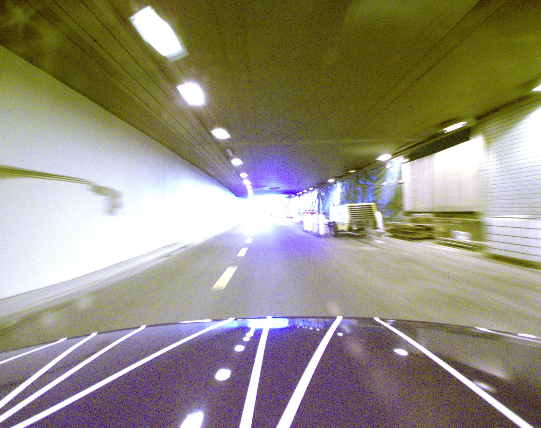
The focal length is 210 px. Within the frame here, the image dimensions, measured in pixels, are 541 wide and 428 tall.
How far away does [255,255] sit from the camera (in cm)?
784

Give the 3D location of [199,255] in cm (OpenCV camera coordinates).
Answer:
(-279, 162, 823)

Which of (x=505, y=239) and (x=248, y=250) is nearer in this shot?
(x=505, y=239)

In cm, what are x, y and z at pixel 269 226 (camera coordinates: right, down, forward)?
(-14, 125, 2064)

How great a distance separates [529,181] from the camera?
581 centimetres

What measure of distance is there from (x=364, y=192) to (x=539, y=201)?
9818 mm

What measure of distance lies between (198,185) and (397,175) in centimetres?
1193

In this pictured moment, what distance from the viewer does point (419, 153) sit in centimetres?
1049

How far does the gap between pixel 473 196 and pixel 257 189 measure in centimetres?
2199

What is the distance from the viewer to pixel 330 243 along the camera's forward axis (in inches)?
374

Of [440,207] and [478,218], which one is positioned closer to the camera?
[478,218]

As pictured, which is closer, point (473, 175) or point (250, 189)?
point (473, 175)

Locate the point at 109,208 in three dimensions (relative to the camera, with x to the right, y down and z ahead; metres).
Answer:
(-4.40, -0.14, 5.67)

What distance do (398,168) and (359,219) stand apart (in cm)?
439

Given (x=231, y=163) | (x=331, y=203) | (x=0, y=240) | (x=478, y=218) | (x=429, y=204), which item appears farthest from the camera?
(x=331, y=203)

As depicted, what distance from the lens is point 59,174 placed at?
14.6 feet

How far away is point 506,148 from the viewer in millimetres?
6369

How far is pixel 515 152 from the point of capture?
20.1ft

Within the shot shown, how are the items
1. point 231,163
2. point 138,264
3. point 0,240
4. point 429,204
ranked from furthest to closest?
point 231,163
point 429,204
point 138,264
point 0,240

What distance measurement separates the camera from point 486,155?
6891 millimetres

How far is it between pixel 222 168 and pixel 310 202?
2034cm

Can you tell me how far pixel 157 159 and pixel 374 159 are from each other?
11689mm

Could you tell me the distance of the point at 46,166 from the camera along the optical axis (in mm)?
4205
